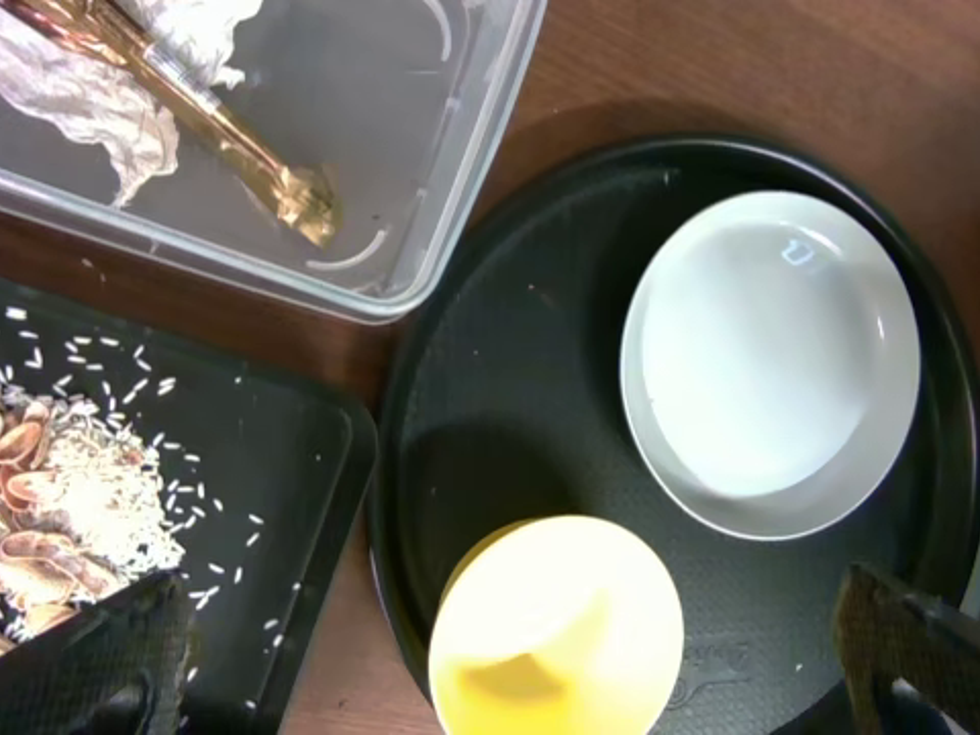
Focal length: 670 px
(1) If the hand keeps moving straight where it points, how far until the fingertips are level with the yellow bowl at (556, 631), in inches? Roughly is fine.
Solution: 7
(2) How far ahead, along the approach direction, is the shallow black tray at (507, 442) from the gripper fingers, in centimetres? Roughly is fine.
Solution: 22
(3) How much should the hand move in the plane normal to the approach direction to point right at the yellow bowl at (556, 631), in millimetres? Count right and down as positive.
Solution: 19, 200
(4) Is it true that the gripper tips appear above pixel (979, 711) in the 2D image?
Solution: yes
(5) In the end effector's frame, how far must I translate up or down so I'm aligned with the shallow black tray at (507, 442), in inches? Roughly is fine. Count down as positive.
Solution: 4
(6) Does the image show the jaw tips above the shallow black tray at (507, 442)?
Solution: no
